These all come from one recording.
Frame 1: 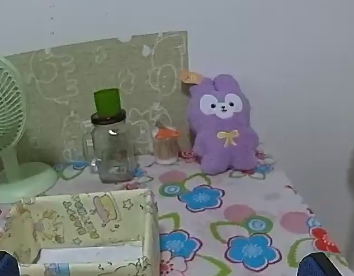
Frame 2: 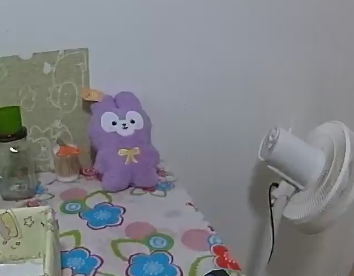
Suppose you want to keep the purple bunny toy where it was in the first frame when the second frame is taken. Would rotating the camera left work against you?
No.
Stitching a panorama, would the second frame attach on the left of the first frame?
No.
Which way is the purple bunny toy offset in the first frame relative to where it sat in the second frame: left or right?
Right.
